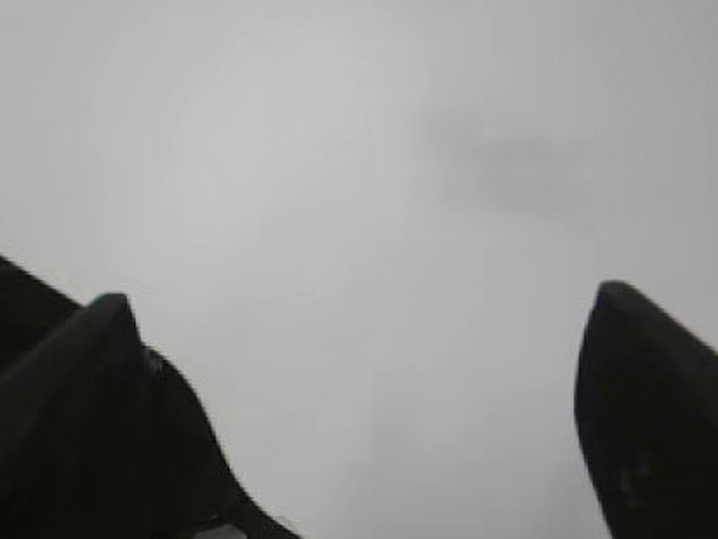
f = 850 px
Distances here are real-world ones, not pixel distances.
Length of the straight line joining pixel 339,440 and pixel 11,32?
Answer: 17.6cm
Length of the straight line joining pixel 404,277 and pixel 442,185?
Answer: 3.3cm
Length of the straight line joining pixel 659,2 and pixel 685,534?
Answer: 23.2cm
